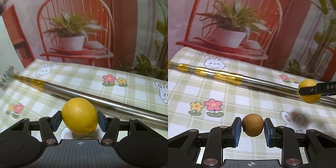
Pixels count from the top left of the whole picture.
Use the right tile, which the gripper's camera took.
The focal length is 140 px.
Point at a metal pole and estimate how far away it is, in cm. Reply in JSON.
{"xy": [264, 83], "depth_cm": 39.3}
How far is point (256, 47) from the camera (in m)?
0.66
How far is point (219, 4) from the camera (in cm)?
50.2
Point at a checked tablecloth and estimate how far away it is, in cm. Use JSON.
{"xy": [179, 92], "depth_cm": 30.2}
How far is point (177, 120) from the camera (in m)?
0.24
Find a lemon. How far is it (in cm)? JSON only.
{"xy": [308, 98], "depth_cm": 26.8}
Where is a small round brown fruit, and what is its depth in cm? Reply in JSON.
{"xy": [252, 127], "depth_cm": 14.0}
